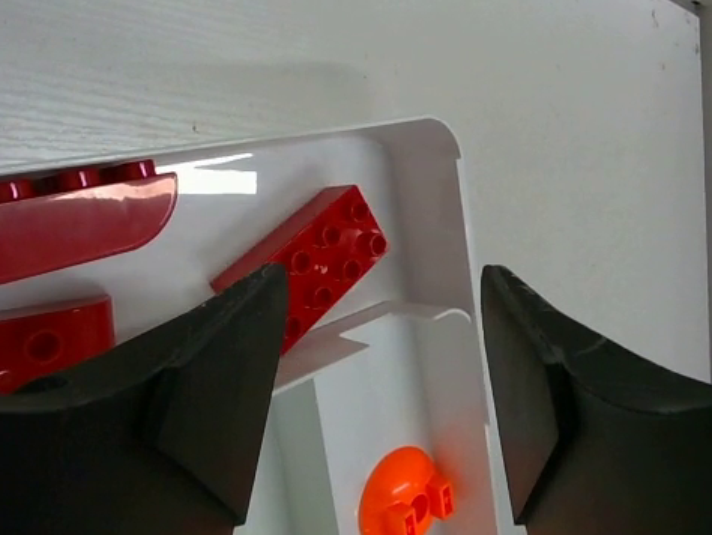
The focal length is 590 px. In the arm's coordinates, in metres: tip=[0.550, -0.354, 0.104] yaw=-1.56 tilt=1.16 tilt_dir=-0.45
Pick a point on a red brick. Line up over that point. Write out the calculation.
Red brick: at (304, 263)
Going straight down, the gripper lands at: (224, 272)
Offset right in the picture: about 0.019 m
Offset up in the picture: about 0.003 m
Picture right, in the arm's axes = (cos(yaw), sin(yaw)) = (cos(-1.56), sin(-1.56)) = (0.011, -1.000)
Picture up, in the arm's axes = (-sin(yaw), cos(yaw)) = (1.000, 0.011)
Move = offset right * picture right + offset up * picture up = 0.019 * (0.011, -1.000) + 0.003 * (1.000, 0.011) = (0.003, -0.019) m
New position = tip + move = (0.550, -0.354) + (0.003, -0.019) = (0.553, -0.373) m
Length of the move = sqrt(0.003^2 + (-0.019)^2) = 0.019 m
Lined up before the move (within 0.02 m)? 0.019 < 0.02, so yes
